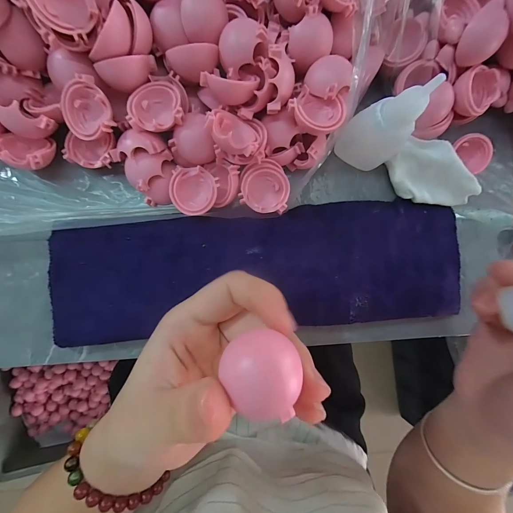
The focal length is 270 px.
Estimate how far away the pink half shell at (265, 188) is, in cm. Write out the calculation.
Endpoints: (261, 163), (261, 213)
True span ≈ 3.3 cm
Apparent span = 213 − 163 = 50 px
Distance = focal length × true span ÷ apparent span = 270 × 3.3 ÷ 50 = 17.8 cm
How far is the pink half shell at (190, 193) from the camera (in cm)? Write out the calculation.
Endpoints: (197, 166), (197, 215)
True span ≈ 3.2 cm
Apparent span = 215 − 166 = 49 px
Distance = focal length × true span ÷ apparent span = 270 × 3.2 ÷ 49 = 17.6 cm
